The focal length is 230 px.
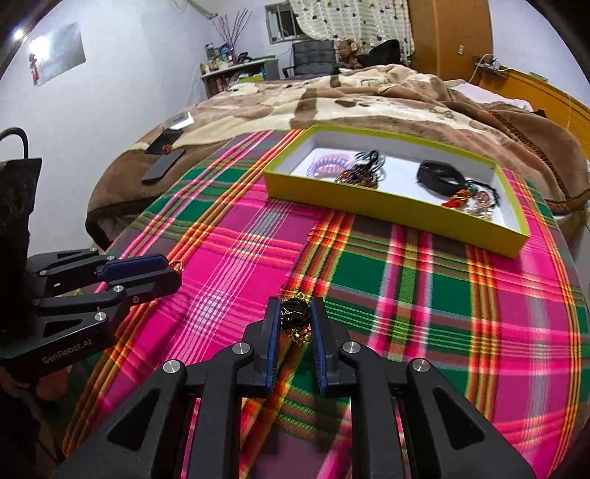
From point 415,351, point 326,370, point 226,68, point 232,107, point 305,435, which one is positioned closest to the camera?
point 326,370

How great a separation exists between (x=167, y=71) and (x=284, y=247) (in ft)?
7.342

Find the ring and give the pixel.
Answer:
(178,265)

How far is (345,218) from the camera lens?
208 mm

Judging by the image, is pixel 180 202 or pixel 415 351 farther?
pixel 180 202

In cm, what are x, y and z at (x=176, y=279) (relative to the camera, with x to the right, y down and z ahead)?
(-8.2, 2.3, 14.3)

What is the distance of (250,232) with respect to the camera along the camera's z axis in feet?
0.696

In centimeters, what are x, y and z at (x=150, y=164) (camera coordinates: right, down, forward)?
(-41.8, -24.1, 53.7)

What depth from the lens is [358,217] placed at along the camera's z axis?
0.207 m

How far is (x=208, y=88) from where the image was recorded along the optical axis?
1902 millimetres

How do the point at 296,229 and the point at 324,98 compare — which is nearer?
the point at 296,229

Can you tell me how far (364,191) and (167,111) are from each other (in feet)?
6.845

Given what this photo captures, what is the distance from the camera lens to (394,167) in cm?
25.7

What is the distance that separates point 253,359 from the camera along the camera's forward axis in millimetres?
73

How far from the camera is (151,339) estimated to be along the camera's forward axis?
146 mm

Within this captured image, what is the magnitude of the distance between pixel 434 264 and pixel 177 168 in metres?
0.577

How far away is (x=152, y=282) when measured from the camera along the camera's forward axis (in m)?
0.130

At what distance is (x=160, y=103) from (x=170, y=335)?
6.809ft
